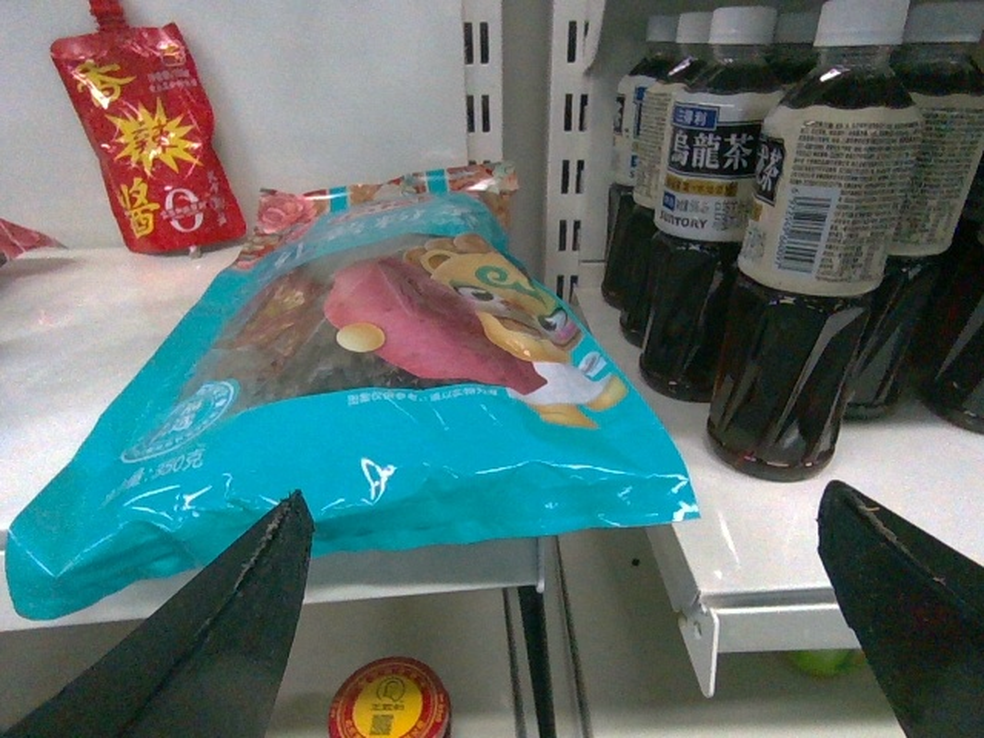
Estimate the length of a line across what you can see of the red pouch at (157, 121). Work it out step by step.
Actual span ≈ 9.0 cm
Endpoints: (93, 148), (207, 102)
Apparent span = √((207 − 93)² + (148 − 102)²) = 123 px
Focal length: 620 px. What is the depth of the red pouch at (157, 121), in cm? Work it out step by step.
Distance from the camera = focal length × actual span / apparent span = 620 × 9.0 / 123 = 45.4 cm
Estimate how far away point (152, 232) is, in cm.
46.6
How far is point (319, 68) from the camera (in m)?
0.449
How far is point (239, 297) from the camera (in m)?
0.347
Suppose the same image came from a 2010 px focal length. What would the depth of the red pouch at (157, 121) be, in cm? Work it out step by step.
Distance from the camera = focal length × actual span / apparent span = 2010 × 9.0 / 123 = 147.1 cm
